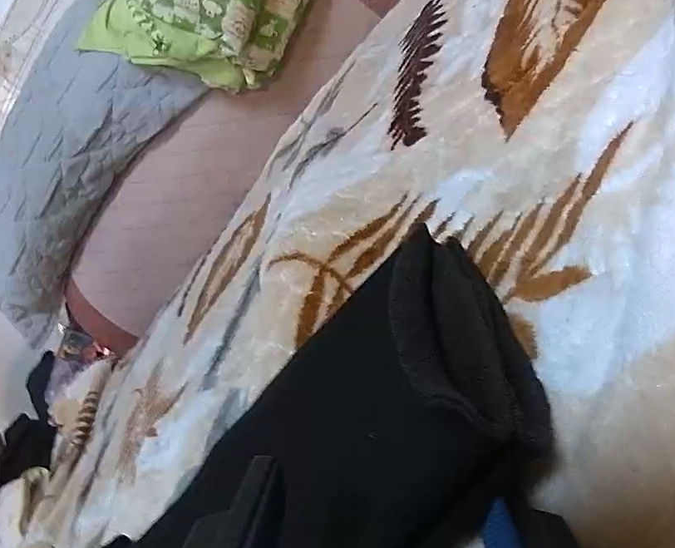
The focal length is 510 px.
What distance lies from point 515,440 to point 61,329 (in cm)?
94.5

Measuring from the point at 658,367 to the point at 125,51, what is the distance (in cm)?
71.1

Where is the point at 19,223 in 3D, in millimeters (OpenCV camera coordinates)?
(-533, -101, 743)

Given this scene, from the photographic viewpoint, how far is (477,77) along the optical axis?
277mm

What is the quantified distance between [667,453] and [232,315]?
1.166 ft

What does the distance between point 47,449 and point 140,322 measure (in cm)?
38.3

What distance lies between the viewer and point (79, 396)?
0.826 m

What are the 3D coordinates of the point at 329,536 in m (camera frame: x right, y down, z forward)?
(-0.003, 0.074, 0.131)

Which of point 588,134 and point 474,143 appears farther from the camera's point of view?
point 474,143

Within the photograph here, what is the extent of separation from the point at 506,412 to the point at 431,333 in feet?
0.125

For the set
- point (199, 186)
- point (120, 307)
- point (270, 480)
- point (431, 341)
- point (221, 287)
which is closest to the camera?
point (270, 480)

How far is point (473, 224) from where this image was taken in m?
0.197

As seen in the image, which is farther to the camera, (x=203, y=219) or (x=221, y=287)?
(x=203, y=219)

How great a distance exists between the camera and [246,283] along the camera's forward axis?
423 mm

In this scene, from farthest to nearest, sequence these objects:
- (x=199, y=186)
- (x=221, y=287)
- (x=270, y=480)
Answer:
1. (x=199, y=186)
2. (x=221, y=287)
3. (x=270, y=480)

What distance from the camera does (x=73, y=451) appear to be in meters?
0.688

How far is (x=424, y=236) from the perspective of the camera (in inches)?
7.10

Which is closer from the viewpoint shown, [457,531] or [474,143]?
[457,531]

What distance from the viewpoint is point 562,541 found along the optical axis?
0.247ft

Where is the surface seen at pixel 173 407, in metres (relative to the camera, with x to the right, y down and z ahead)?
(-0.137, 0.107, 0.398)

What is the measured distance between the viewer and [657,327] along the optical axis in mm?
101

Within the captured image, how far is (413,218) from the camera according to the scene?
0.238 meters

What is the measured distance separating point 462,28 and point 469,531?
340 millimetres
